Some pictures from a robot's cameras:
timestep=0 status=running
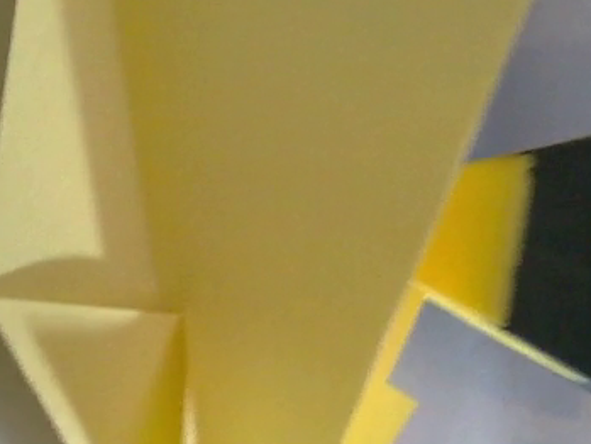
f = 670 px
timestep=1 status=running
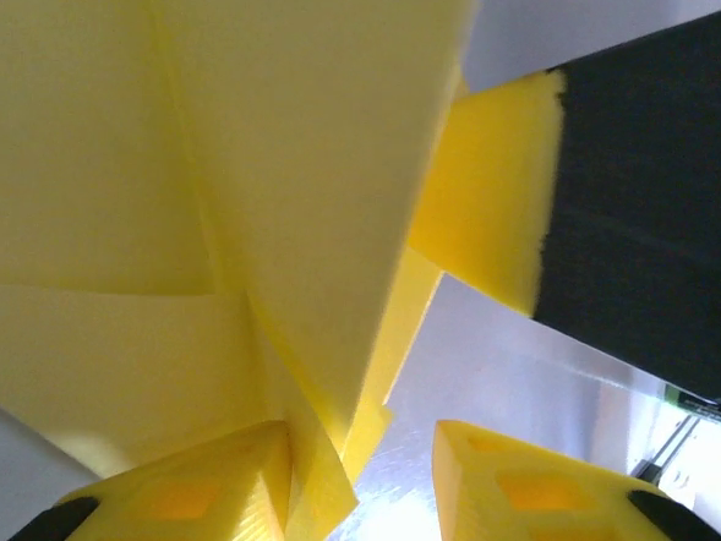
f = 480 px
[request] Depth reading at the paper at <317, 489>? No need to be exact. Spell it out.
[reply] Nine centimetres
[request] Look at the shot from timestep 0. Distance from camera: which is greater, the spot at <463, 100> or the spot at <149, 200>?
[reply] The spot at <149, 200>
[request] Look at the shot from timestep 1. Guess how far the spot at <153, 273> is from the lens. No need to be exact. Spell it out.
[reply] Nine centimetres
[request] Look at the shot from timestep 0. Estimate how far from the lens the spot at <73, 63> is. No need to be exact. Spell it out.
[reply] Eleven centimetres
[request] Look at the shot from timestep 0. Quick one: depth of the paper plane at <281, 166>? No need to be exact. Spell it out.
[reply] Ten centimetres
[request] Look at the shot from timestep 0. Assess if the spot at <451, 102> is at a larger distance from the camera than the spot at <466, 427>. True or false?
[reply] False
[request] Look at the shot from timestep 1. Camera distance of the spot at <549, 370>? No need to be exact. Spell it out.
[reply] Twenty-four centimetres
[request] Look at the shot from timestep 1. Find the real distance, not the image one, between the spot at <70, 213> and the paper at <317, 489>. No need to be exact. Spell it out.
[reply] Seven centimetres
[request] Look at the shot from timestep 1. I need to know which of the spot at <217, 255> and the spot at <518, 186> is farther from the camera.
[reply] The spot at <217, 255>
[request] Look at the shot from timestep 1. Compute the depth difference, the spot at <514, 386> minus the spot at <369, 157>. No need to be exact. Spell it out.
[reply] Thirteen centimetres
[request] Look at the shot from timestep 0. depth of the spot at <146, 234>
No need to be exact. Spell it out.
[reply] Twelve centimetres
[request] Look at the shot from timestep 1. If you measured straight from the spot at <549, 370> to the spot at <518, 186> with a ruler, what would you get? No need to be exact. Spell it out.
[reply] Nineteen centimetres
